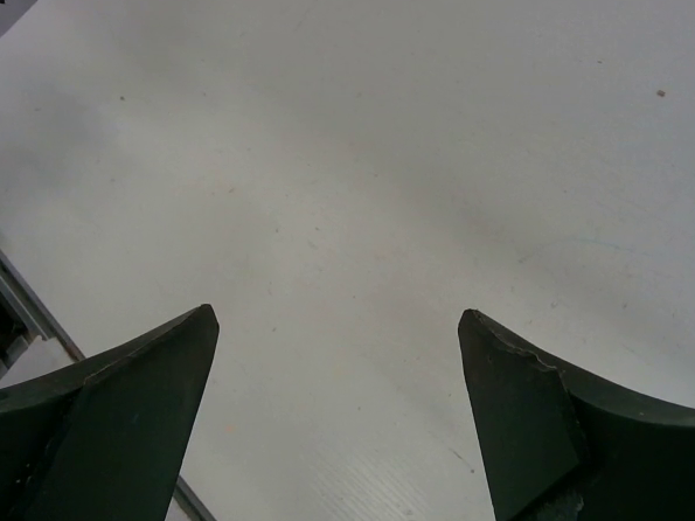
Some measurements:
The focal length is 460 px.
### Depth reading at the metal rail at x=16, y=304 in metres? Format: JSON
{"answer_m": 0.458}

### Which is at a greater distance from the camera, the surface at x=242, y=328 or the surface at x=1, y=500? Format: JSON
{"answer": "surface at x=242, y=328"}

### Estimate how far from the lens the surface at x=262, y=334 is. In metres, please. Format: JSON
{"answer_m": 0.380}

### Which is closer to where the photo was taken from, the surface at x=174, y=458 or the surface at x=78, y=417? Format: JSON
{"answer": "surface at x=78, y=417"}

